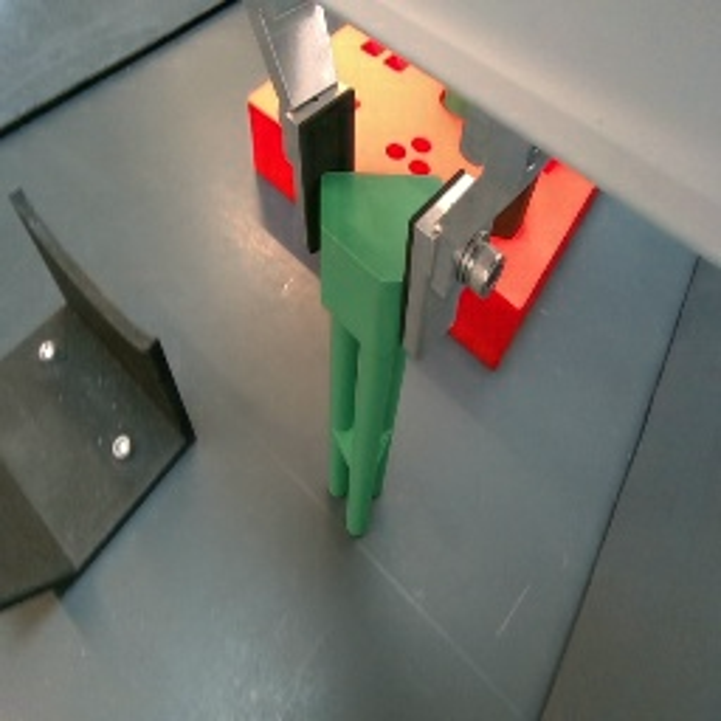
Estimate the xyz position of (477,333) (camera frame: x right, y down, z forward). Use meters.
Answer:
(0.081, -0.013, 0.284)

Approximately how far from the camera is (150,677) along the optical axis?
20.6cm

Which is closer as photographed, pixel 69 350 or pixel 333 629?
pixel 333 629

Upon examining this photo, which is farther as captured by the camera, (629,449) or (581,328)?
(581,328)

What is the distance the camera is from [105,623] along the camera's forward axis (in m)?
0.215

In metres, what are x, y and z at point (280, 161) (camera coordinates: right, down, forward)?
(-0.055, -0.114, 0.336)

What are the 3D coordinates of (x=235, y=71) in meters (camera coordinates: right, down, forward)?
(-0.114, -0.211, 0.425)

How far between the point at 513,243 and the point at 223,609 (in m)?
0.229

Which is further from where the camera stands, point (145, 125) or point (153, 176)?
point (145, 125)

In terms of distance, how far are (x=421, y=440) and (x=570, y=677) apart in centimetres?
11.5

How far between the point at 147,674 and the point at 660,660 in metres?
0.231

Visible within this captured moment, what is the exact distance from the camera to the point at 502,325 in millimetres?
267

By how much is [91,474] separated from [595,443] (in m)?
0.297

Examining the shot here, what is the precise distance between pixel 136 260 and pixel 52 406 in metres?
0.098

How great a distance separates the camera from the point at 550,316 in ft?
1.033

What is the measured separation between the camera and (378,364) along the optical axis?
15.6 centimetres

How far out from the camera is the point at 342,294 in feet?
0.489

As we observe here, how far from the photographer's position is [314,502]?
0.247 meters

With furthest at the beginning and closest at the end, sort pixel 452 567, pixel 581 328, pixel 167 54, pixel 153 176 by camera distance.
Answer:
pixel 167 54
pixel 153 176
pixel 581 328
pixel 452 567

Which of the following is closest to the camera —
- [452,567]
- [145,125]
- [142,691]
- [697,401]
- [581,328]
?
[142,691]

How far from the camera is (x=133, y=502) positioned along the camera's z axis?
0.769ft

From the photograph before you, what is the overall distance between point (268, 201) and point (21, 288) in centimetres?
17.9

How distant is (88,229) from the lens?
0.326 metres
